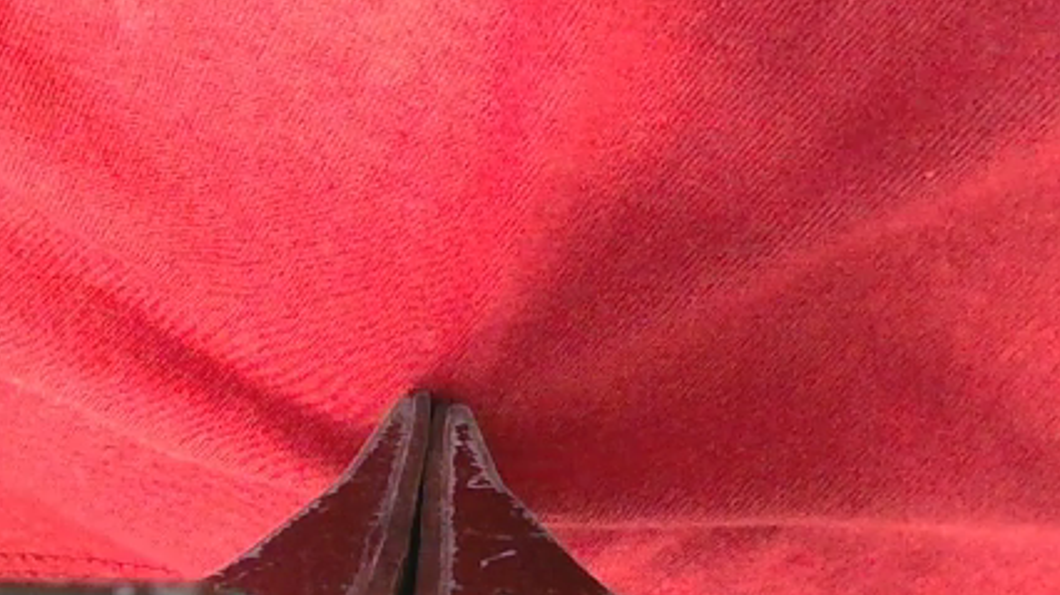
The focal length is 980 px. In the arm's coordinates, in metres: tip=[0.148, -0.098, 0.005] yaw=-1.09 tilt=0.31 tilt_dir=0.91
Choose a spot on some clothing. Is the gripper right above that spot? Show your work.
Clothing: at (752, 98)
Going straight down, the gripper lands at: (435, 420)
Error right in the picture ~ 0.039 m
Error up in the picture ~ 0.057 m
Picture right, in the arm's axes = (cos(yaw), sin(yaw)) = (cos(-1.09), sin(-1.09)) = (0.462, -0.887)
Picture up, in the arm's axes = (-sin(yaw), cos(yaw)) = (0.887, 0.462)
Move = error right * picture right + error up * picture up = 0.039 * (0.462, -0.887) + 0.057 * (0.887, 0.462) = (0.069, -0.008) m
New position = tip + move = (0.148, -0.098) + (0.069, -0.008) = (0.217, -0.106) m
Distance to move = sqrt(0.069**2 + (-0.008)**2) = 0.069 m
Lined up (within 0.02 m)? 0.069 >= 0.02, so no
